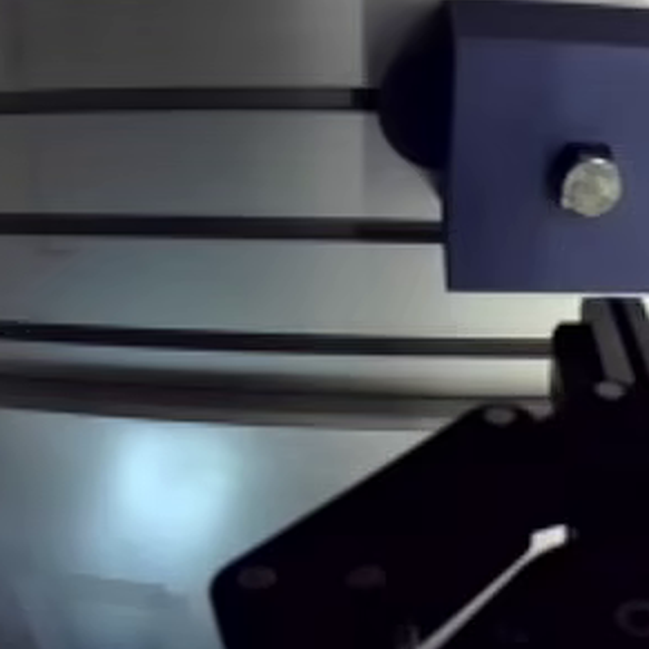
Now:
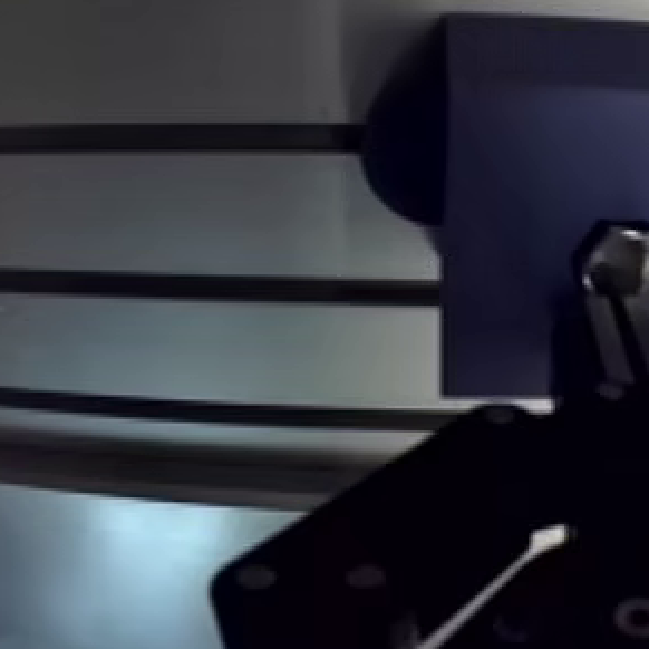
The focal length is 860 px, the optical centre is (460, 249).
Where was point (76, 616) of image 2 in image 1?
[107, 543]
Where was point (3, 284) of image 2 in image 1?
[62, 229]
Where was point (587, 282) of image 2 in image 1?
[564, 203]
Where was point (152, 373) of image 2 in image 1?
[192, 306]
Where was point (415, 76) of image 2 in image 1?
[423, 48]
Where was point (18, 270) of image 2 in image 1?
[77, 217]
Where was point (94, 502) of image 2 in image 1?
[134, 426]
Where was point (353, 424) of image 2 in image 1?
[365, 351]
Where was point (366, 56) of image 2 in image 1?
[384, 32]
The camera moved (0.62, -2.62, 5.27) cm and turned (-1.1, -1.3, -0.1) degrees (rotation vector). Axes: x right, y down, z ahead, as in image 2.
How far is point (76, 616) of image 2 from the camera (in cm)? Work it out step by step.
In image 1: (107, 543)
Lens distortion: too large to triangulate
Estimated depth ≈ 31.7 cm
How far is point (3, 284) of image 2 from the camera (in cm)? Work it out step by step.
In image 1: (62, 229)
Lens distortion: too large to triangulate
Estimated depth ≈ 26.3 cm
